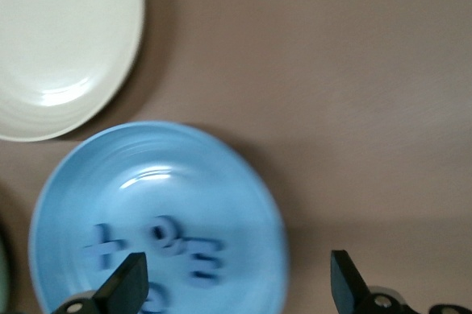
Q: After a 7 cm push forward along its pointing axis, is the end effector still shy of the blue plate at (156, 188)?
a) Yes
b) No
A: a
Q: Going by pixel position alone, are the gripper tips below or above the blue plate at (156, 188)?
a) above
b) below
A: b
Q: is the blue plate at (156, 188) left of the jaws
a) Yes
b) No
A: a
